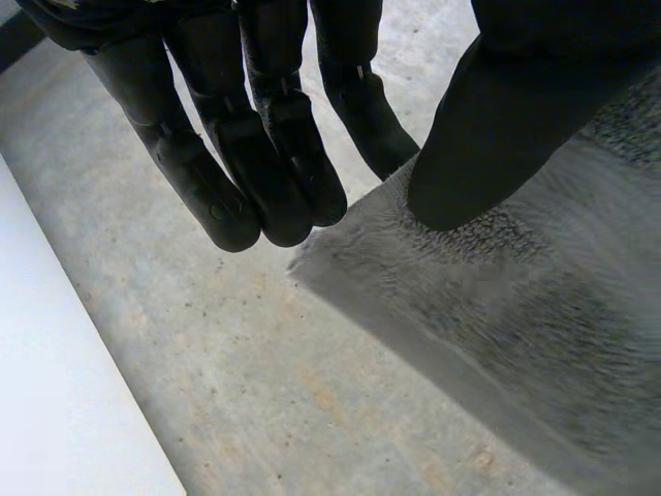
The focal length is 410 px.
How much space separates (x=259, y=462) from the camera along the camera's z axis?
56.7cm

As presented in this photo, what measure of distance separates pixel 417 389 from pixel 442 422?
4.9cm

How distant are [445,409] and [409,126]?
0.449 m

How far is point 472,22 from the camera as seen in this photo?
72.6 centimetres

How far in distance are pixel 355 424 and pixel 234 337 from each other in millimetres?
234

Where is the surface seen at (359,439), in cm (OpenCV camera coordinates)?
(3.7, 24.7, 53.0)

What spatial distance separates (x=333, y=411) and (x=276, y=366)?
0.110 metres

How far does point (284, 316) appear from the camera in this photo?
0.627 meters

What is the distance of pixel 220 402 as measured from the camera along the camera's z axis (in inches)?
24.35

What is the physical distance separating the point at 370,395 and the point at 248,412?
0.618 feet

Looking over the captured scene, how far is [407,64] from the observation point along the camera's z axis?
73.4 cm

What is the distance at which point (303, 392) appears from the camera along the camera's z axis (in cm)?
57.7

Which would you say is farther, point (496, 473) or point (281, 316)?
point (281, 316)

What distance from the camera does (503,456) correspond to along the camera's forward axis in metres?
0.472

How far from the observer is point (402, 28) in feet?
2.515

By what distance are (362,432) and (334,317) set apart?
160 mm

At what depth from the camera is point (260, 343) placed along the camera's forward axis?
626mm

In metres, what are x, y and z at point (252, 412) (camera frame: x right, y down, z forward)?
(-0.116, 0.238, 0.595)

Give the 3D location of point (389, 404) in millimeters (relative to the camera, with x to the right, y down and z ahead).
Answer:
(77, 201, 531)

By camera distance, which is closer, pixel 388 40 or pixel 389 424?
pixel 389 424

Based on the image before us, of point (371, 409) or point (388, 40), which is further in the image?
point (388, 40)
